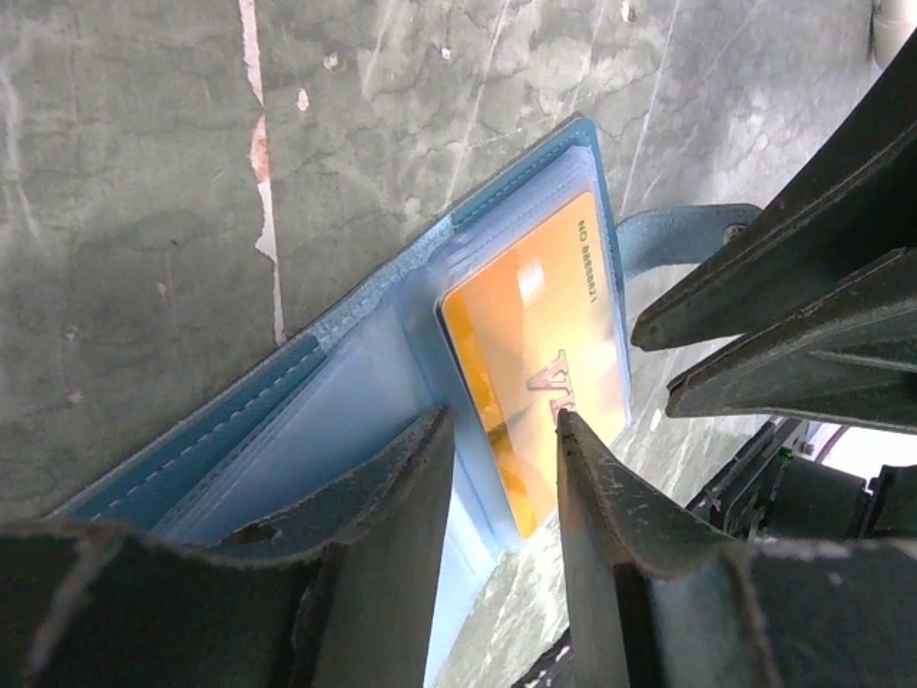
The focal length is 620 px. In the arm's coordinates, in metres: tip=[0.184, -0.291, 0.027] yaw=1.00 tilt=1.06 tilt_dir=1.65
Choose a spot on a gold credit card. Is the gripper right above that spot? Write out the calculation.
Gold credit card: at (527, 311)
Going straight down, the gripper lands at: (494, 417)
Error right in the picture ~ 0.012 m
Error up in the picture ~ 0.024 m
Picture right, in the arm's axes = (cos(yaw), sin(yaw)) = (cos(1.00), sin(1.00)) = (0.540, 0.841)
Picture up, in the arm's axes = (-sin(yaw), cos(yaw)) = (-0.841, 0.540)
Move = error right * picture right + error up * picture up = 0.012 * (0.540, 0.841) + 0.024 * (-0.841, 0.540) = (-0.014, 0.023) m
New position = tip + move = (0.184, -0.291) + (-0.014, 0.023) = (0.170, -0.268) m
Length of the move = sqrt((-0.014)**2 + 0.023**2) = 0.027 m
Lined up (within 0.02 m)? 0.027 >= 0.02, so no
